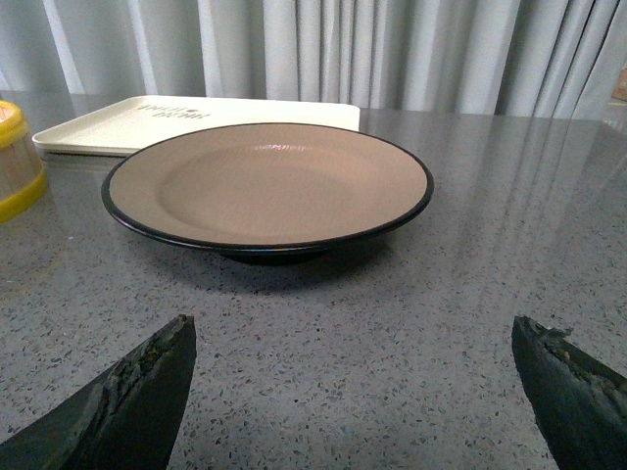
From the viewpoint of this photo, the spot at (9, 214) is 30.9cm away.
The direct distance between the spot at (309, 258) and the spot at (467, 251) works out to 11.4cm.
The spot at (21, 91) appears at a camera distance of 76.4cm.
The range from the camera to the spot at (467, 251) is 27.7cm.
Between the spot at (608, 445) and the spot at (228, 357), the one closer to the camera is the spot at (608, 445).
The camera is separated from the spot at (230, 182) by 32.2cm.
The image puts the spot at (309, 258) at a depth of 26.1cm.
